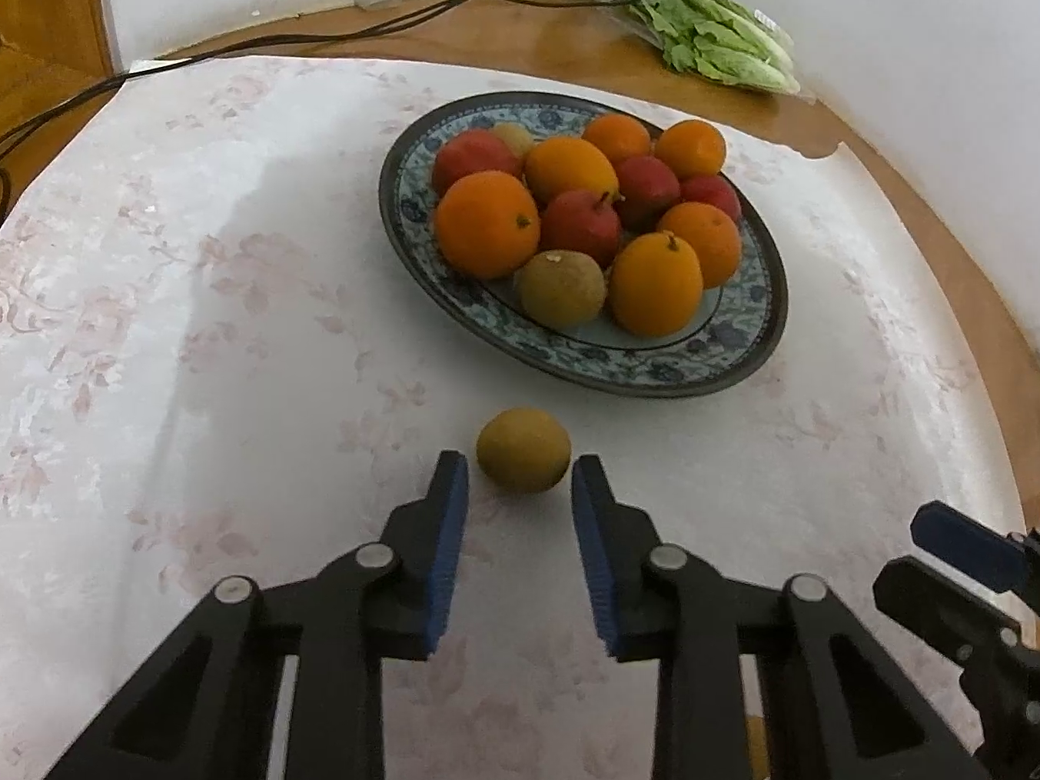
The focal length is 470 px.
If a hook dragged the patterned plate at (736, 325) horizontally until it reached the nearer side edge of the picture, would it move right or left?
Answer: right
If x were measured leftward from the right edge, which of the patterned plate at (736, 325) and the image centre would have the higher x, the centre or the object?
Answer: the centre
